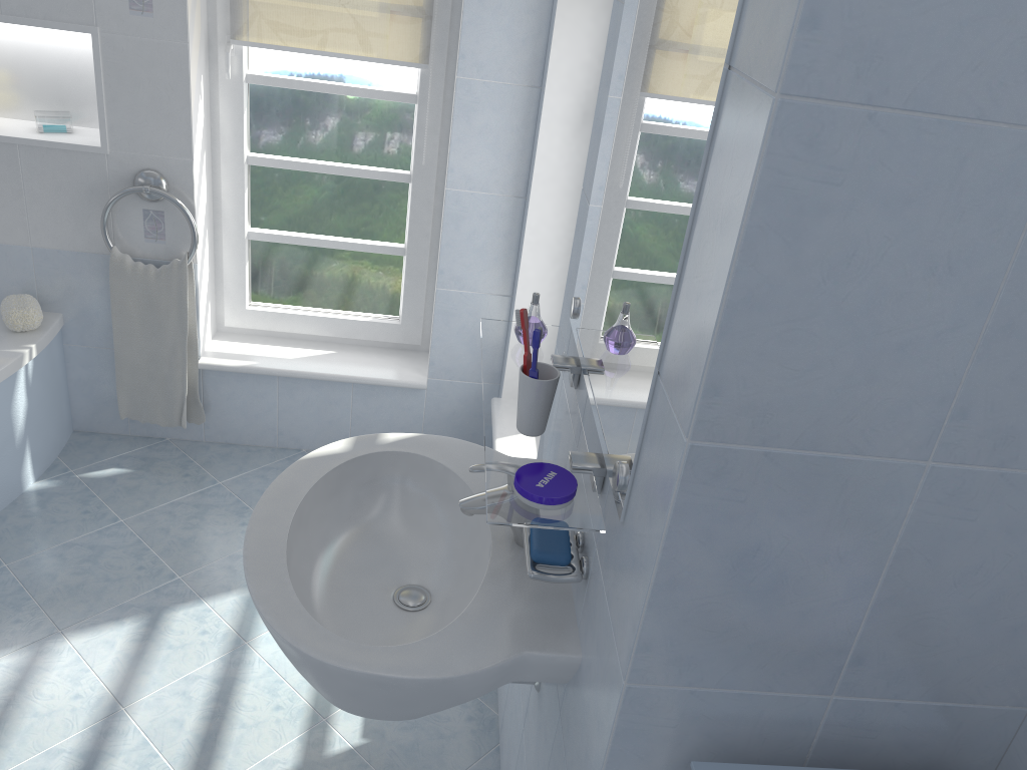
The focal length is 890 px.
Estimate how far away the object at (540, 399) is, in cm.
128.0
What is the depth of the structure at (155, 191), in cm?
273.4
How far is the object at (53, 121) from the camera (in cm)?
271.2
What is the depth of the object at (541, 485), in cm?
116.4
